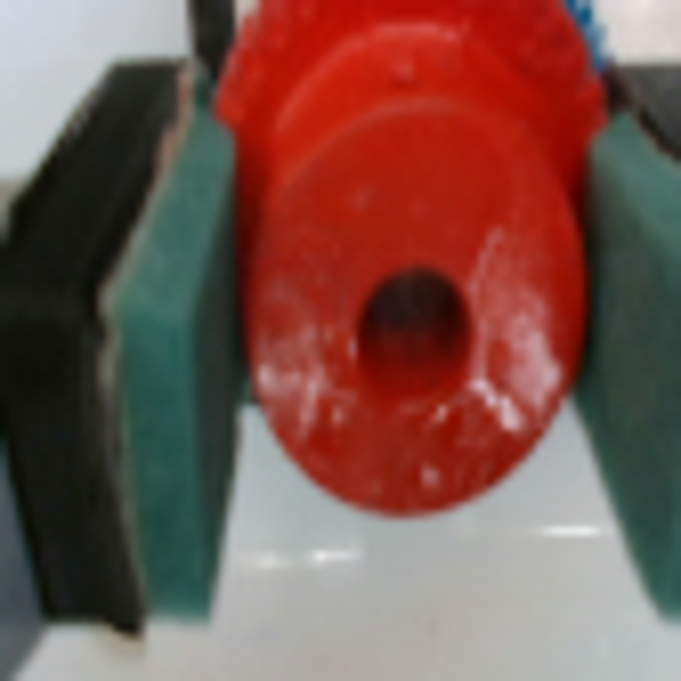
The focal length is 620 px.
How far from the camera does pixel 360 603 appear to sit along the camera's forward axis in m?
0.428

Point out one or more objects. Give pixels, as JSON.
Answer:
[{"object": "red gear", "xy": [409, 287]}]

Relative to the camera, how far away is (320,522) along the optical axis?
1.297 ft
